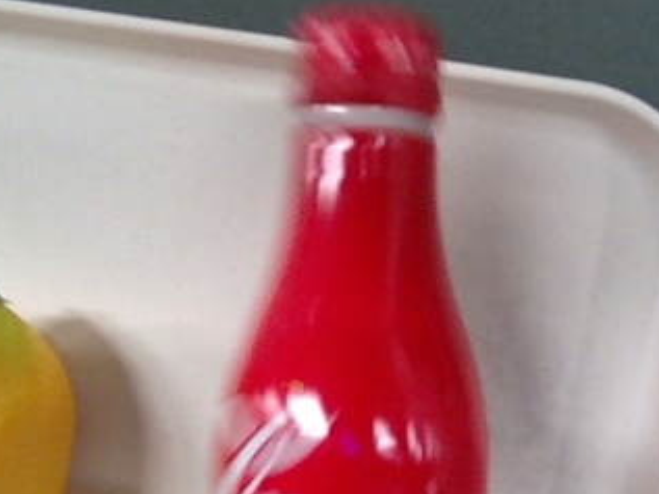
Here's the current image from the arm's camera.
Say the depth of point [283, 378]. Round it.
13 centimetres.
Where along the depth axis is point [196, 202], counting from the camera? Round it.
About 21 centimetres from the camera.
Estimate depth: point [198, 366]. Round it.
Close to 20 centimetres.
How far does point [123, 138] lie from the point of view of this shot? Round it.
I'd say 22 centimetres.
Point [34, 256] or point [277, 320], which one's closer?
Point [277, 320] is nearer the lens.
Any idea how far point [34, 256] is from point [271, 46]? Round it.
About 8 centimetres.
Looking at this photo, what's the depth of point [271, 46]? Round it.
About 20 centimetres from the camera.
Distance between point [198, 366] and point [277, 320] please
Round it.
Somewhere around 7 centimetres.
